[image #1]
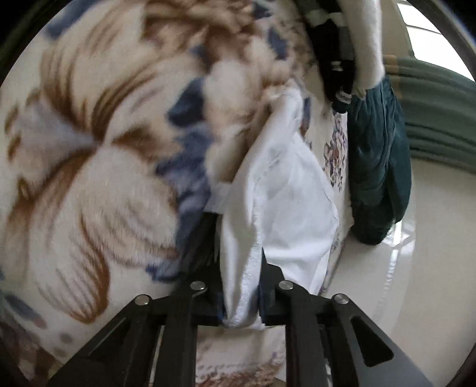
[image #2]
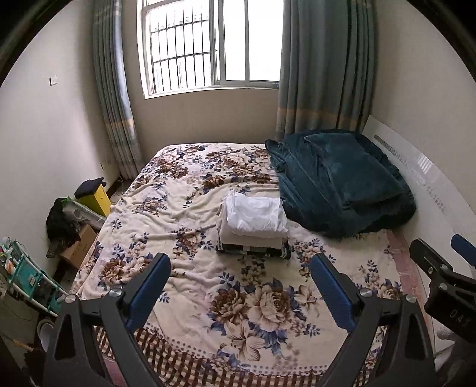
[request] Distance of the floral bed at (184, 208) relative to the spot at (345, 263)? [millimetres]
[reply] 912 mm
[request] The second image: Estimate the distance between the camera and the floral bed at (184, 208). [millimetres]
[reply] 1019 mm
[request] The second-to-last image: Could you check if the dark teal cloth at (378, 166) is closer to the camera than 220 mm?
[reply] no
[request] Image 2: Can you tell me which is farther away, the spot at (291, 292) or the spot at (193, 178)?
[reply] the spot at (193, 178)
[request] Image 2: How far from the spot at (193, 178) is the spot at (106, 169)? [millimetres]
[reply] 1557 mm
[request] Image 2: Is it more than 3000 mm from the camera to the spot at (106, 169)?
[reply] no
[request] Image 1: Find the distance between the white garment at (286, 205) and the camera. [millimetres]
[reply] 158 mm
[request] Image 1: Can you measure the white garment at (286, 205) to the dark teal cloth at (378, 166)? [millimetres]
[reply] 542 mm
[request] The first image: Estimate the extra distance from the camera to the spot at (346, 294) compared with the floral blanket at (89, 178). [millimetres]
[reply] 698 mm
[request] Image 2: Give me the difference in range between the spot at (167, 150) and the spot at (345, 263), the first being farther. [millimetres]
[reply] 904 mm
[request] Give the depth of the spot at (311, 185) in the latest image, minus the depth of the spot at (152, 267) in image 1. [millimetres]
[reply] 884 mm
